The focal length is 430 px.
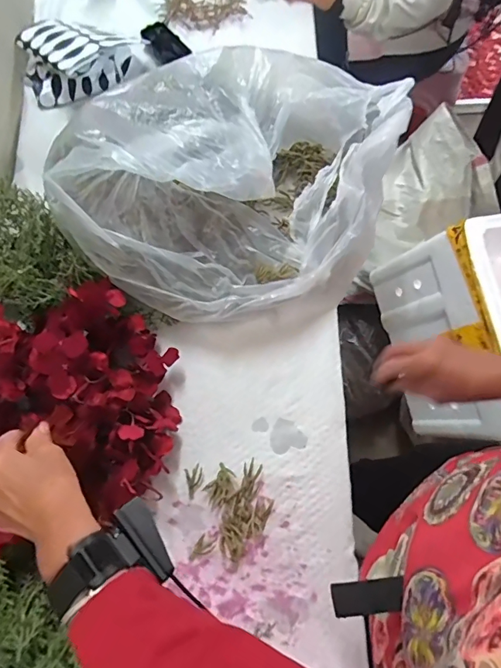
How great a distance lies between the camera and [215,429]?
561 millimetres

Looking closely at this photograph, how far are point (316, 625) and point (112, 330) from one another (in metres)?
0.430

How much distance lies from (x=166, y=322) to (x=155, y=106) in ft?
0.954

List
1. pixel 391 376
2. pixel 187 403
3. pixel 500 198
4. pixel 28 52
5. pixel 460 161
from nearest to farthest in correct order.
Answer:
pixel 391 376, pixel 187 403, pixel 28 52, pixel 460 161, pixel 500 198

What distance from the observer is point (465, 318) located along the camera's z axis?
0.794m

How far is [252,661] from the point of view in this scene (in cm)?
29.9

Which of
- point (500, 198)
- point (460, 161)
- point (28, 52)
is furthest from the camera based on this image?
point (500, 198)

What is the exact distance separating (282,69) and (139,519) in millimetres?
631

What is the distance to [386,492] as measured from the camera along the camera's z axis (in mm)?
798

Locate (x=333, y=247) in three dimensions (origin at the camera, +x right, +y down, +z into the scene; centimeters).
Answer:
(11.5, -12.0, 59.6)

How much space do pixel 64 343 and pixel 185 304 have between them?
150 millimetres

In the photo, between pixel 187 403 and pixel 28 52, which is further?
pixel 28 52

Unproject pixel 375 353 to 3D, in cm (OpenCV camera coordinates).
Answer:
(34.7, 5.4, 118.9)

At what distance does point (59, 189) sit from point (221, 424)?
13.40 inches

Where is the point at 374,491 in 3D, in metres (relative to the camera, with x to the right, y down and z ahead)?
(0.235, 0.298, 0.811)

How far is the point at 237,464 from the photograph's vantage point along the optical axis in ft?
1.789

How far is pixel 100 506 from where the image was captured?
468 millimetres

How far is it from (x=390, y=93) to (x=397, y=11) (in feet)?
1.233

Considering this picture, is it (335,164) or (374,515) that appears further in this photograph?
(374,515)

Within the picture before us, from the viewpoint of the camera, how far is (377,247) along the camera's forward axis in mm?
1048

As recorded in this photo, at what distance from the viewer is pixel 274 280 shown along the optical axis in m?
0.589

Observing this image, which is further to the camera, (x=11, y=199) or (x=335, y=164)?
(x=335, y=164)

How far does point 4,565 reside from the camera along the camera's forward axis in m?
0.420
